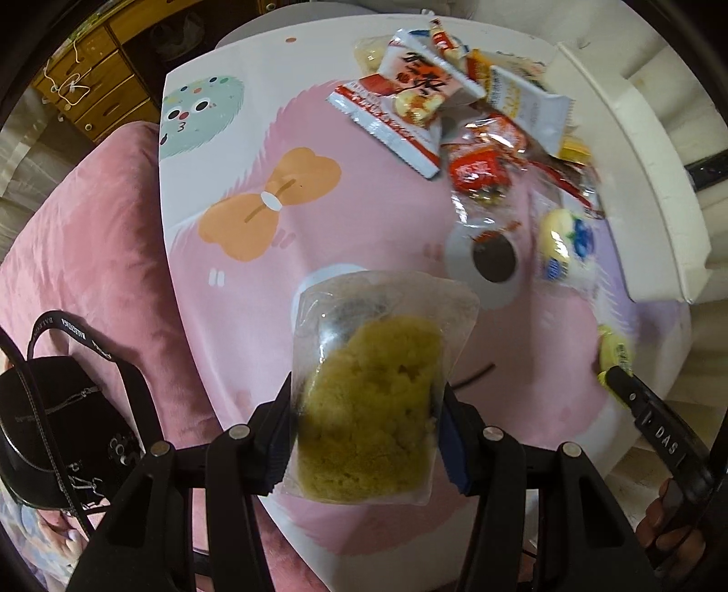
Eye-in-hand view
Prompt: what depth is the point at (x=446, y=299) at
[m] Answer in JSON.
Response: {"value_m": 0.102}

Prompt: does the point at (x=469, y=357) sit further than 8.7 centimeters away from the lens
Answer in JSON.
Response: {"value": true}

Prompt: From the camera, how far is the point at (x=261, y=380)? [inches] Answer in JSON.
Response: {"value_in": 6.8}

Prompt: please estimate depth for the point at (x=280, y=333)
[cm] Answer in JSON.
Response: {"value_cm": 17.7}

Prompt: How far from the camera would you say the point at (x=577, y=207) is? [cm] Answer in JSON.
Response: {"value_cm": 16.8}

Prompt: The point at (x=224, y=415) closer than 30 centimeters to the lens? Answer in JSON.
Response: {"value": true}

